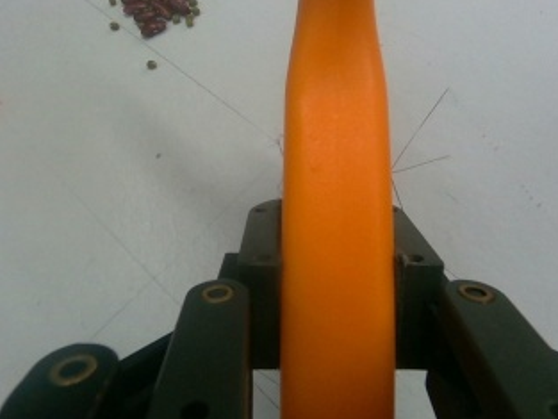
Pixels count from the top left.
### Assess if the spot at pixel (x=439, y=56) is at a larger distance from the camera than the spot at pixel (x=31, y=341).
yes

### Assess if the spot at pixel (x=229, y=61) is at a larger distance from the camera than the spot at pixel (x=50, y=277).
yes

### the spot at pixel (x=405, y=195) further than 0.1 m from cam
yes

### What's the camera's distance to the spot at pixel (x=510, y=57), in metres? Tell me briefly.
0.217 m.

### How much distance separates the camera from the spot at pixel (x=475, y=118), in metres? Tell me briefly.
0.204 m or so.

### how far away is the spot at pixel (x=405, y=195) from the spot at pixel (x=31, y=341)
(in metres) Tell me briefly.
Approximately 0.188 m.

